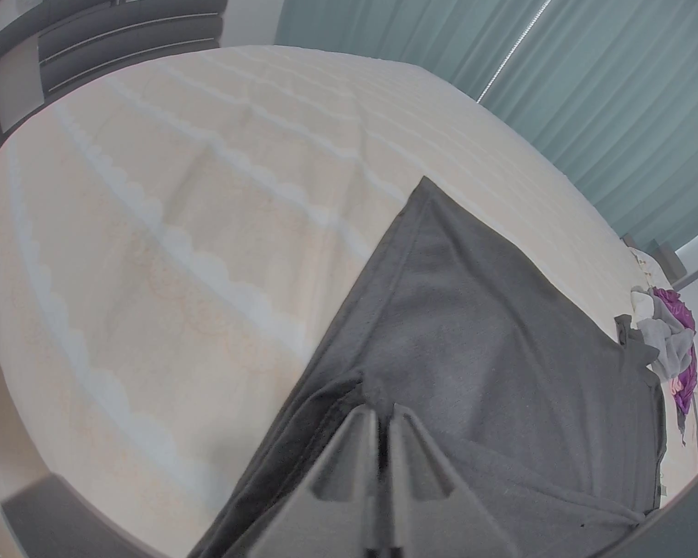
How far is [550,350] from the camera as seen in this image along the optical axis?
0.154 m

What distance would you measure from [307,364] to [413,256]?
9.9 cm

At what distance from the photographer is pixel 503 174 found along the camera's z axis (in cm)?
34.3

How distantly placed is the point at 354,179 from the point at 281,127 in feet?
0.313

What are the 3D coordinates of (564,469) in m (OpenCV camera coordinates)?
(0.157, 0.145, 0.101)

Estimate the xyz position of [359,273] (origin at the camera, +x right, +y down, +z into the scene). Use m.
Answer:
(0.006, -0.003, 0.147)

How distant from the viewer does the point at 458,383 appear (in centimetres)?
11.8

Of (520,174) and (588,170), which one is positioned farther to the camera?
(588,170)

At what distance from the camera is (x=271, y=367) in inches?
4.15

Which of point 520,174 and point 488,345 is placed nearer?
point 488,345

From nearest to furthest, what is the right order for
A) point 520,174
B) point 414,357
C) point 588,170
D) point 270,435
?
point 270,435 → point 414,357 → point 520,174 → point 588,170

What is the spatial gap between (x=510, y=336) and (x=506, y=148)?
590mm

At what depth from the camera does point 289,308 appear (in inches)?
4.83

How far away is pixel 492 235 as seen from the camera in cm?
19.6

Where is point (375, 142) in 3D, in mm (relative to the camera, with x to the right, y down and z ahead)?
(25, -150, 241)

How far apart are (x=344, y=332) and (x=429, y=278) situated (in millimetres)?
72

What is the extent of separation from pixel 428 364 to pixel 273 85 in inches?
14.44

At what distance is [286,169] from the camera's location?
0.177 m

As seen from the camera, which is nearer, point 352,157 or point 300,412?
point 300,412

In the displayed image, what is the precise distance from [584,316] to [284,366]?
1.030 feet

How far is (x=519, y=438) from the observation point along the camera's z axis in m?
0.109

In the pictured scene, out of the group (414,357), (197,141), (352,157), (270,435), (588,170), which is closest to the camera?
(270,435)

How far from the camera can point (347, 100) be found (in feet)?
0.957
